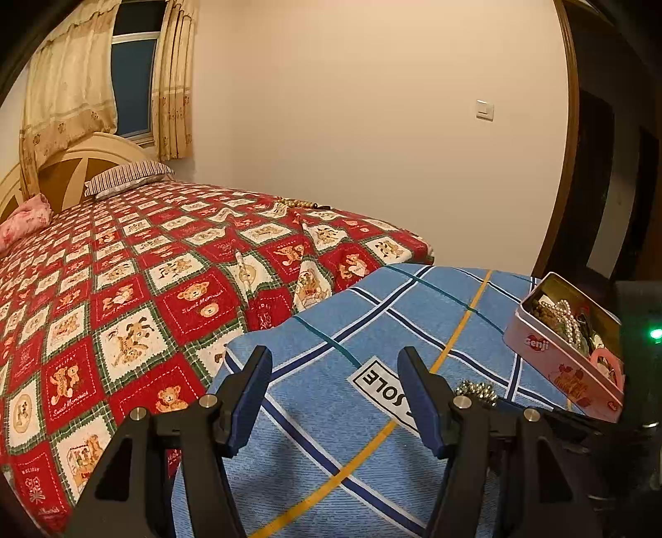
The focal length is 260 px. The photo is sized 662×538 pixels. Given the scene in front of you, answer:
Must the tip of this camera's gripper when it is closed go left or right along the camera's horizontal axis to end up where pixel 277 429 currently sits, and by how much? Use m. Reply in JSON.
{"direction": "left", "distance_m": 0.035}

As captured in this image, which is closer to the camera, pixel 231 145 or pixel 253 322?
pixel 253 322

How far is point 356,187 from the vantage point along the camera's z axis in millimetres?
1446

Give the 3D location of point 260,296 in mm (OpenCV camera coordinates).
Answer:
(-82, 13, 278)

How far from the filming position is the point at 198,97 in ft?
4.706

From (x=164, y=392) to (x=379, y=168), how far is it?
142.3 centimetres

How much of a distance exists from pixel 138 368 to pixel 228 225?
302 mm

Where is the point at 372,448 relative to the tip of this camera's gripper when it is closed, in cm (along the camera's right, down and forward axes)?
(2.5, 7.0, 0.9)

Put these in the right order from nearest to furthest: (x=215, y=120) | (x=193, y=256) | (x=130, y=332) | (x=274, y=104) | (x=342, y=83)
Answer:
(x=130, y=332)
(x=193, y=256)
(x=342, y=83)
(x=274, y=104)
(x=215, y=120)

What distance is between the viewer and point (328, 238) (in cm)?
41.6

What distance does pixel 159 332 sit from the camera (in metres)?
0.214

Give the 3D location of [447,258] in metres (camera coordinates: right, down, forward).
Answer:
(0.637, -0.155, 1.322)

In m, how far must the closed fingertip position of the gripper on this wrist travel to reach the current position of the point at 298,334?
0.085

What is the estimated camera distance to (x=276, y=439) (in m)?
0.133

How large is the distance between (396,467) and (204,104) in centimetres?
238.4

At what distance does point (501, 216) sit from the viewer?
41.32 inches

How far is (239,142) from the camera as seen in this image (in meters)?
1.781

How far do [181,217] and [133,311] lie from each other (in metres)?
0.427

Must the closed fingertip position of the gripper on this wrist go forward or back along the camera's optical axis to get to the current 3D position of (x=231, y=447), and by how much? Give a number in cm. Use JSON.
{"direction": "back", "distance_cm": 7.0}

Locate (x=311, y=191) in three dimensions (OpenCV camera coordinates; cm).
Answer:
(-15.2, -63.4, 163.7)

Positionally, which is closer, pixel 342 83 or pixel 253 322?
pixel 253 322

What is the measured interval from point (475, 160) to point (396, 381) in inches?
49.08

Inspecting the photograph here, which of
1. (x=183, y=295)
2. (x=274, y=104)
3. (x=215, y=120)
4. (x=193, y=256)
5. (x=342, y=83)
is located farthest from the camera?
(x=215, y=120)

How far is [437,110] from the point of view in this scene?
980 millimetres

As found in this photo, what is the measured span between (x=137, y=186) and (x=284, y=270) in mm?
1483

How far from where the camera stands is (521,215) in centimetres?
98.1

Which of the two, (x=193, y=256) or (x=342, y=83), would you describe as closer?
(x=193, y=256)
